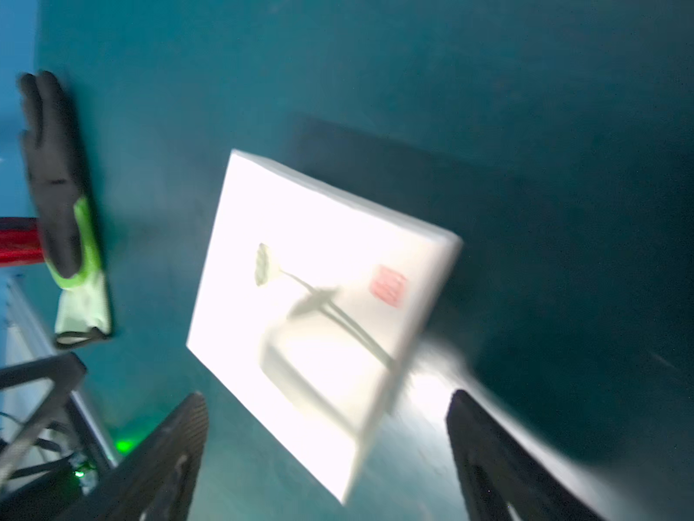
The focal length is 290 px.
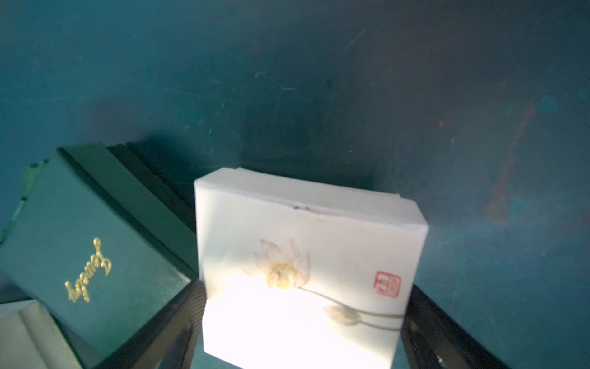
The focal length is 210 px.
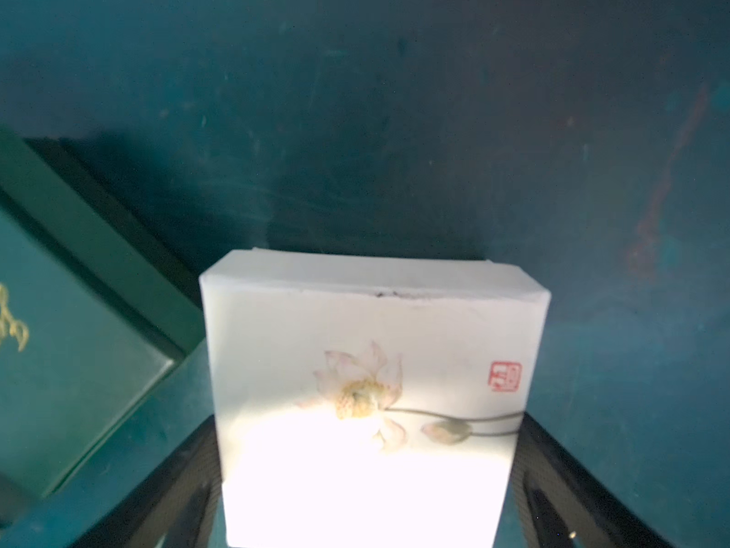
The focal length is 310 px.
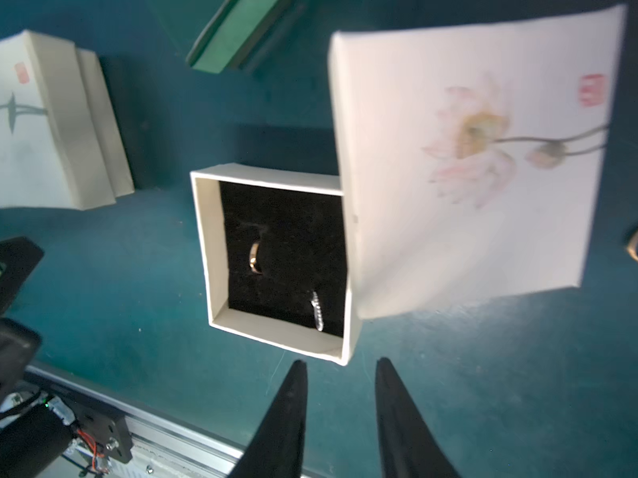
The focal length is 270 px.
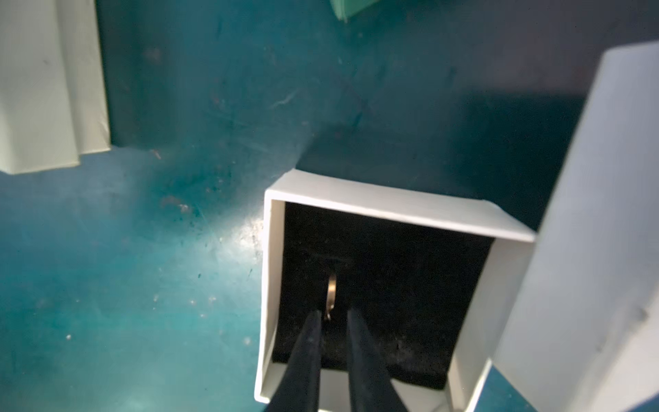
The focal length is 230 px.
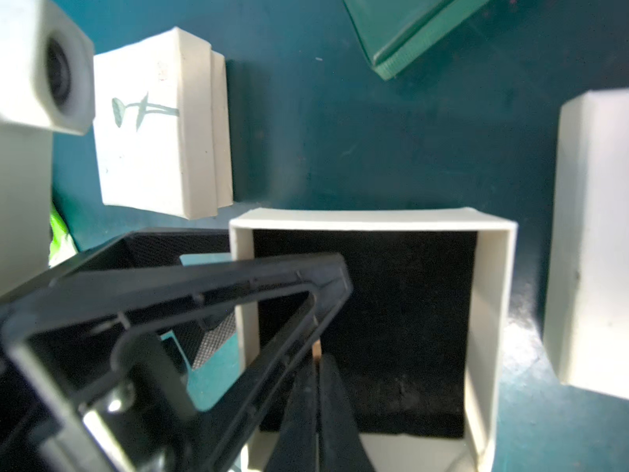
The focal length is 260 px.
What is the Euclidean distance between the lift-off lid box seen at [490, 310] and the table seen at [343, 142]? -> 92 mm.
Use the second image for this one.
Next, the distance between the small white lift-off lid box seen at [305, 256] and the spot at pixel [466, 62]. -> 106 mm.
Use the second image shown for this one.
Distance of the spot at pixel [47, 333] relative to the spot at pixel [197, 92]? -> 223 mm.
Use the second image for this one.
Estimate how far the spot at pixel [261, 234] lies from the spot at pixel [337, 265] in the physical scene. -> 31 mm.
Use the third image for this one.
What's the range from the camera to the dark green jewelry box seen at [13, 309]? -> 85 mm.
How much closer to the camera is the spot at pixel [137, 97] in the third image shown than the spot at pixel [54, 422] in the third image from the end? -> 230 mm.
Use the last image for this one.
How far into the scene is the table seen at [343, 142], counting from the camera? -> 132 mm.
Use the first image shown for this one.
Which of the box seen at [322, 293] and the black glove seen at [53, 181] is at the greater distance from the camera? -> The black glove.
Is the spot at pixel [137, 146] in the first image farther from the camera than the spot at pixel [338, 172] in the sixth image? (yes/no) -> Yes.
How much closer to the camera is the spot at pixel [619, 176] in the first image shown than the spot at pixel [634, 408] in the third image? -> 34 mm.
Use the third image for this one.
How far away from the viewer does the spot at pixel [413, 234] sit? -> 108 mm.
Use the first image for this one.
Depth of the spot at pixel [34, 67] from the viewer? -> 282 mm.
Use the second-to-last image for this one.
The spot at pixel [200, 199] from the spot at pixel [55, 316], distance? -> 124 mm.
